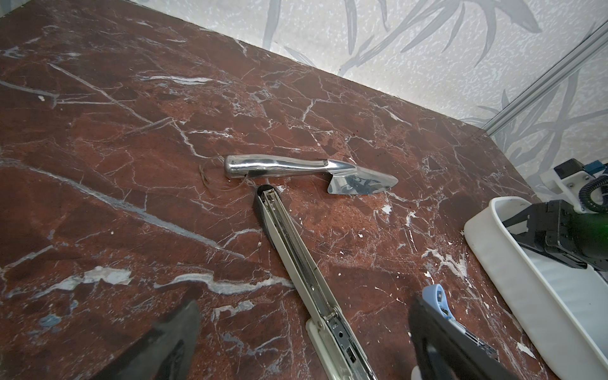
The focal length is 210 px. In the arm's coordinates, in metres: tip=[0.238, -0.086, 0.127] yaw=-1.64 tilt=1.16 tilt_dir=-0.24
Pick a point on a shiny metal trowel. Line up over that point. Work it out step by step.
Shiny metal trowel: pixel (355, 180)
Going straight down, the gripper lands at: (249, 340)
Offset right in the image ~ 0.128 m
Offset up in the image ~ 0.190 m
Image right, in the arm's axes = (cos(yaw), sin(yaw)) = (cos(-1.64), sin(-1.64)) = (-0.069, -0.998)
Image up, in the arm's axes = (-sin(yaw), cos(yaw)) = (0.998, -0.069)
Move = offset right * image right + offset up * image up = 0.128 * (-0.069, -0.998) + 0.190 * (0.998, -0.069) = (0.181, -0.141) m
New position = tip + move = (0.238, -0.086) + (0.181, -0.141) = (0.419, -0.227) m
Distance to move = sqrt(0.181**2 + (-0.141)**2) = 0.229 m
Lined up before the move (within 0.02 m)? 0.229 >= 0.02, so no
